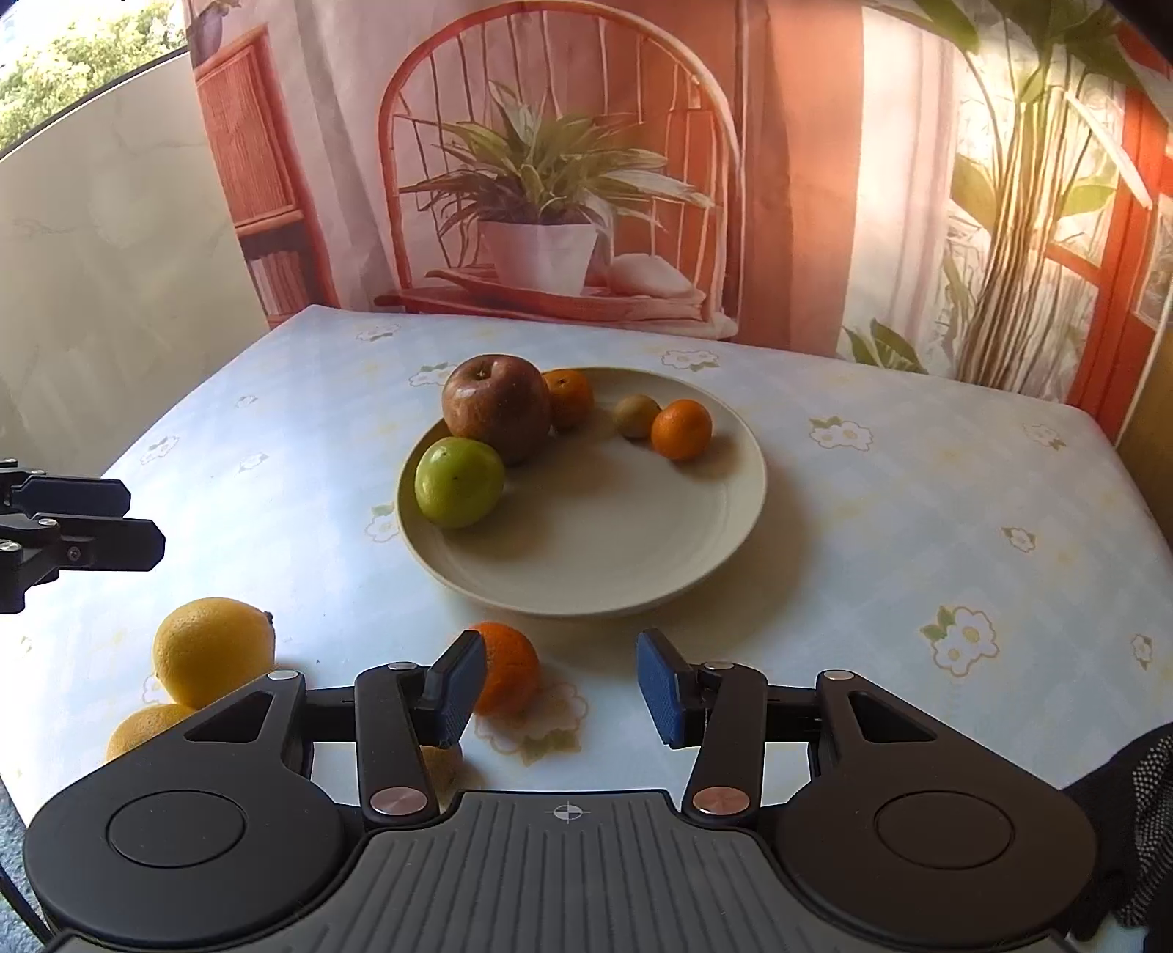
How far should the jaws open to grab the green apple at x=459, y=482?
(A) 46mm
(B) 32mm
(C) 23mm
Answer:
(A) 46mm
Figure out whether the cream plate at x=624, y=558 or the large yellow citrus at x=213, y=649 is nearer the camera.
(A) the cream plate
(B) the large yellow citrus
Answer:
(B) the large yellow citrus
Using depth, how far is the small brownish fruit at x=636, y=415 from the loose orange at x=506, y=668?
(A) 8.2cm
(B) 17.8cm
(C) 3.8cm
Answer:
(B) 17.8cm
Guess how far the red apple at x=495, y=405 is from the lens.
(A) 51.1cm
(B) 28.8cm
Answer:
(B) 28.8cm
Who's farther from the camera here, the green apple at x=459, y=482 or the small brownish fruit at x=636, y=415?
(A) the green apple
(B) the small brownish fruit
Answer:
(B) the small brownish fruit
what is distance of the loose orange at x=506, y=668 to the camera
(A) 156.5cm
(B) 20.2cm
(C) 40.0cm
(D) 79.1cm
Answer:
(B) 20.2cm
